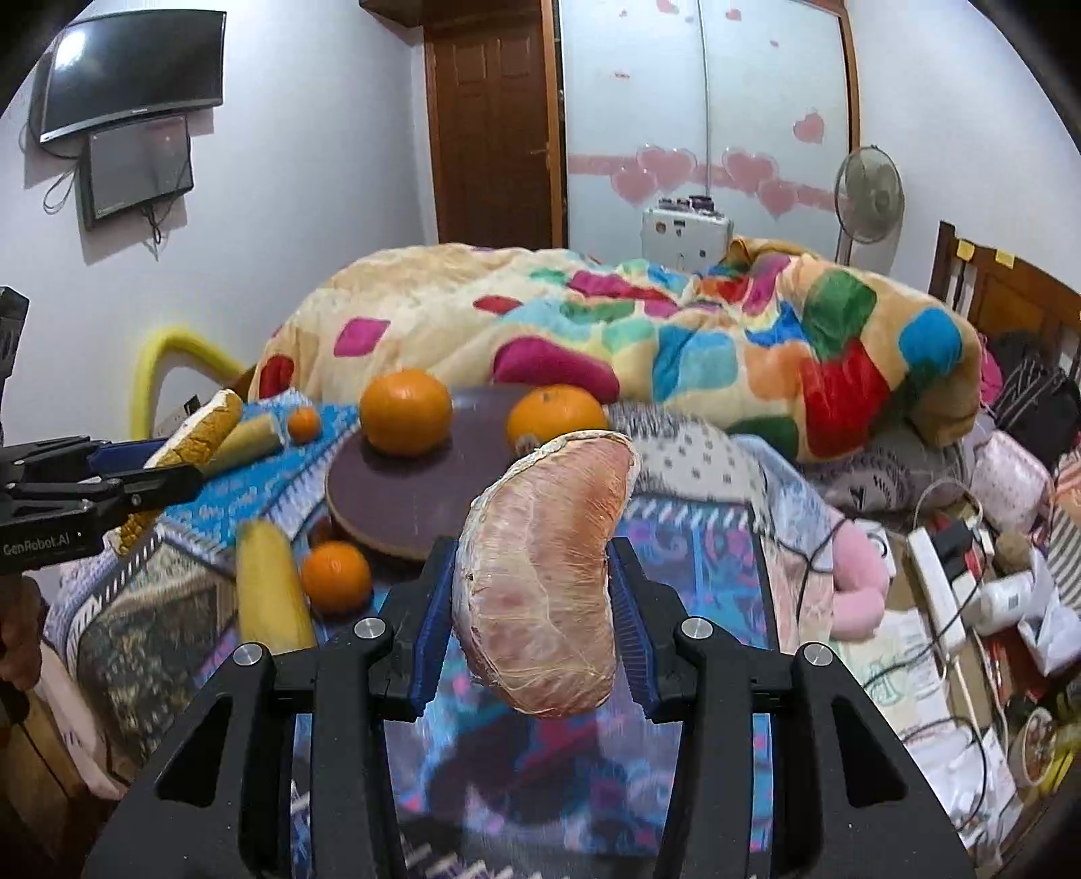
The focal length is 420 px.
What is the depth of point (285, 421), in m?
0.367
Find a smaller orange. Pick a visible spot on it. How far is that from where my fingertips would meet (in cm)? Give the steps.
Where the fingertips would meet: pixel (532, 564), depth ≈ 12.9 cm
Smaller orange: pixel (553, 410), depth ≈ 24.6 cm
Forward = object depth - fingertip depth = 24.6 - 12.9 = 11.7 cm
Right of the fingertips ≈ 1.4 cm
Down from the fingertips ≈ -5.9 cm
Straight-line distance = √(forward² + right² + down²) = √(11.7² + 1.4² + (-5.9)²) = 13.2 cm
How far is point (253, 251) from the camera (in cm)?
121.5
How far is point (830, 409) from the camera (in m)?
0.432
